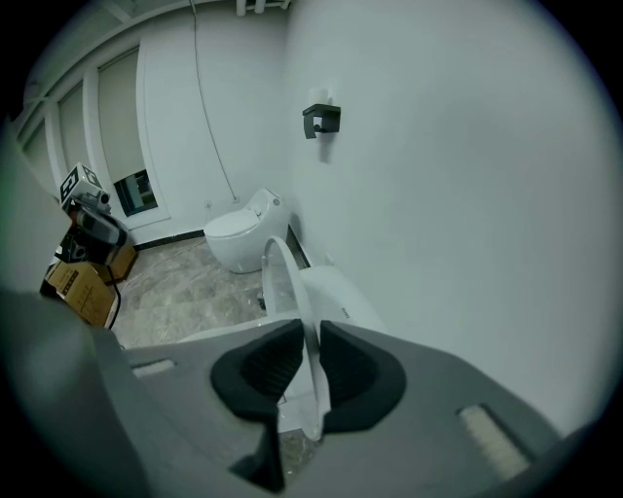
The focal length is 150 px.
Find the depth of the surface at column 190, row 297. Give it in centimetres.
Approximately 95.0 centimetres
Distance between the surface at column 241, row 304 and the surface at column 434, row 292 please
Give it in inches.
Approximately 43.6 inches
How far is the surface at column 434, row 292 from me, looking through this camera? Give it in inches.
Approximately 11.7 inches
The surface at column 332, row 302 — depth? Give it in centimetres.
Approximately 30.7 centimetres
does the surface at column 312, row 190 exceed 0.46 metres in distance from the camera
Yep
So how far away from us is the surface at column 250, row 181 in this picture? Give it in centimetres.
Approximately 150.9 centimetres
